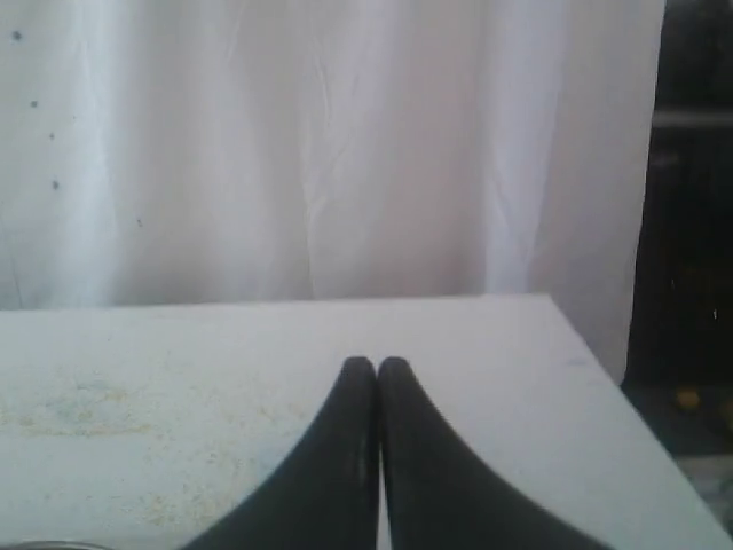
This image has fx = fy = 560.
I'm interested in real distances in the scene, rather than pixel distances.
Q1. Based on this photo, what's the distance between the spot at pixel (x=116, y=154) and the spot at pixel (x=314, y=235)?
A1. Between the spot at pixel (x=116, y=154) and the spot at pixel (x=314, y=235), the distance is 26.2 cm.

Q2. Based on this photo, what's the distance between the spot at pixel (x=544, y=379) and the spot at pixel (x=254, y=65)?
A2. Between the spot at pixel (x=544, y=379) and the spot at pixel (x=254, y=65), the distance is 47.3 cm.

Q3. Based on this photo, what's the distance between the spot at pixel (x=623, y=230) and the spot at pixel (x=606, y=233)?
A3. Between the spot at pixel (x=623, y=230) and the spot at pixel (x=606, y=233), the distance is 2.1 cm.

